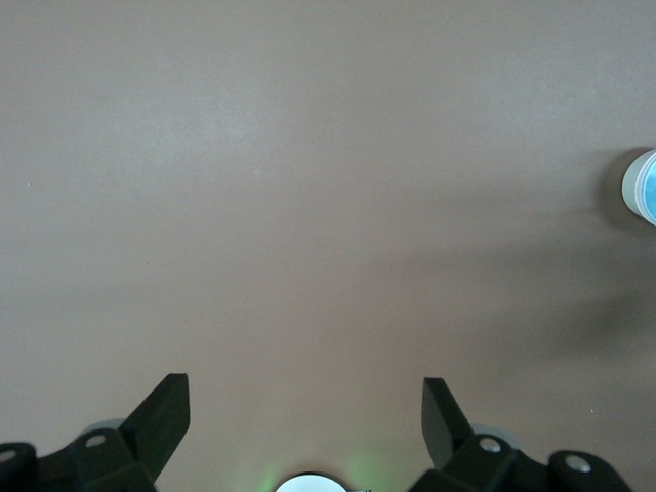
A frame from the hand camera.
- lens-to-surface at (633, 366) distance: 62.6 centimeters
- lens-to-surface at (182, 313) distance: 63.4 centimeters
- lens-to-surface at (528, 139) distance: 55.8 centimeters
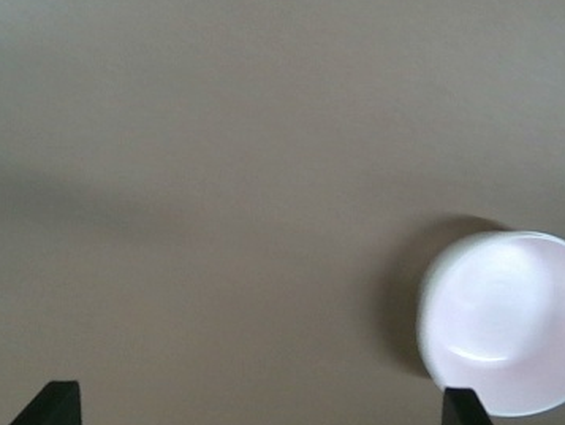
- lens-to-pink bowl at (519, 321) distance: 40.7 centimeters
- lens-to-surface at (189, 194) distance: 40.1 centimeters
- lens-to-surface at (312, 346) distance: 42.4 centimeters
